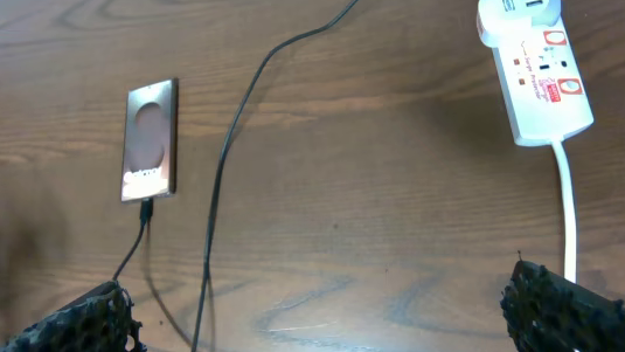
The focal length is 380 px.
Seen from the camera, the spot at pixel (470,332) lies at a depth of 14 in.
Seen from the camera, the spot at pixel (261,252) lies at a depth of 16 in.
Seen from the camera, the spot at pixel (479,105) lies at a depth of 15 in.
Seen from the camera, the spot at pixel (56,188) lies at a depth of 21 in.
